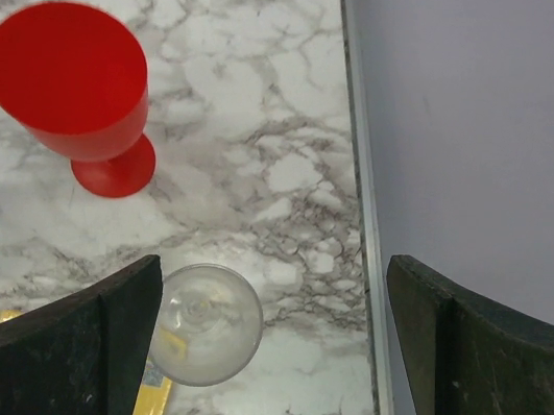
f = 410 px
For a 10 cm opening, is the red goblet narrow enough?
yes
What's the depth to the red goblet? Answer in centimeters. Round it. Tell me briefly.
Somewhere near 25 cm.
